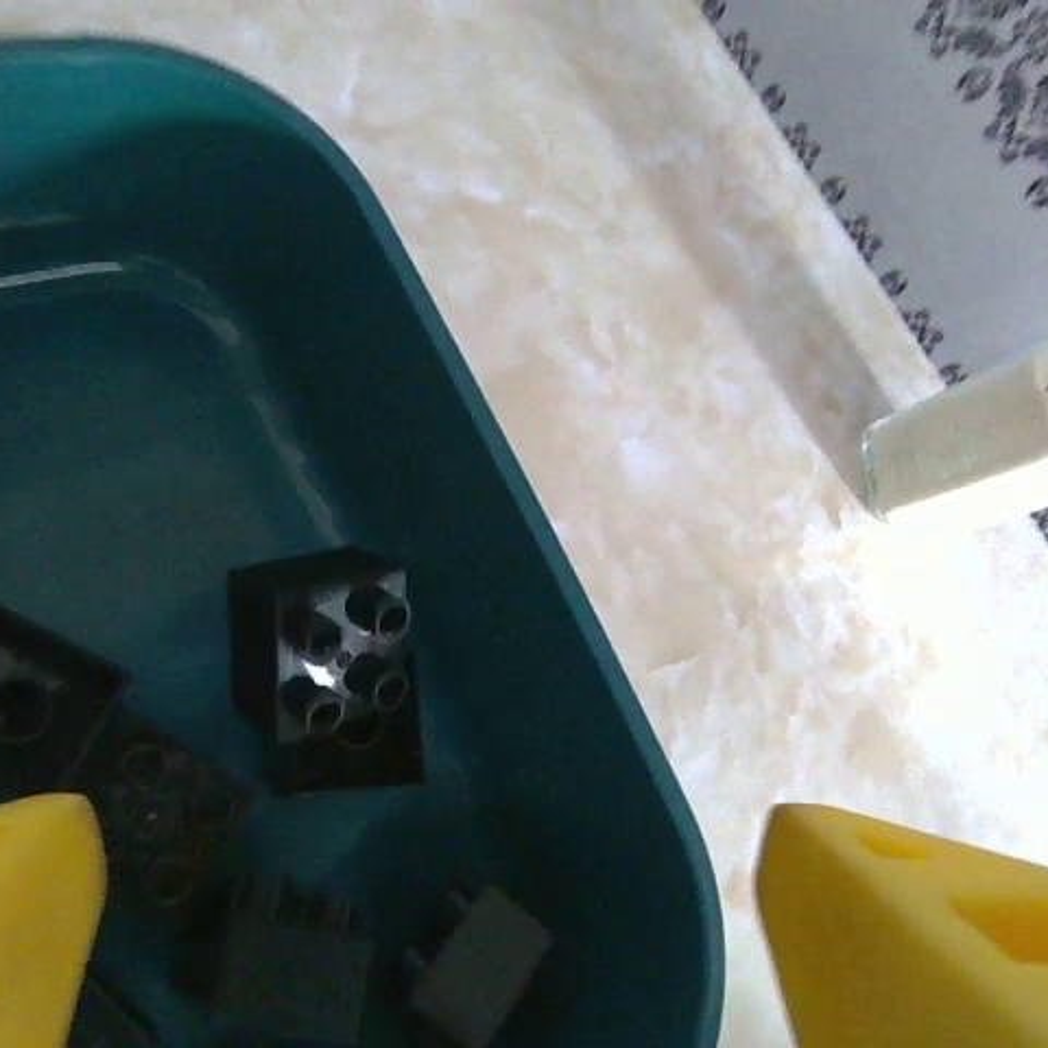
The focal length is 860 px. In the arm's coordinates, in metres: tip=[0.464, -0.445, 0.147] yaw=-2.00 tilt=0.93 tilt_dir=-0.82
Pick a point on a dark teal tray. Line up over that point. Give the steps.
Dark teal tray: pixel (459, 501)
Where the gripper would land: (208, 857)
Gap right in the image ≈ 0.041 m
Gap up in the image ≈ 0.075 m
Image right, in the arm's axes = (cos(yaw), sin(yaw)) = (cos(-2.00), sin(-2.00)) = (-0.416, -0.909)
Image up, in the arm's axes = (-sin(yaw), cos(yaw)) = (0.909, -0.416)
Move = gap right × image right + gap up × image up = 0.041 × (-0.416, -0.909) + 0.075 × (0.909, -0.416) = (0.051, -0.068) m
New position = tip + move = (0.464, -0.445) + (0.051, -0.068) = (0.515, -0.513) m
Distance to move = √(0.051² + (-0.068)²) = 0.085 m
Lined up to begin with (within 0.02 m)? 0.085 ≥ 0.02, so no
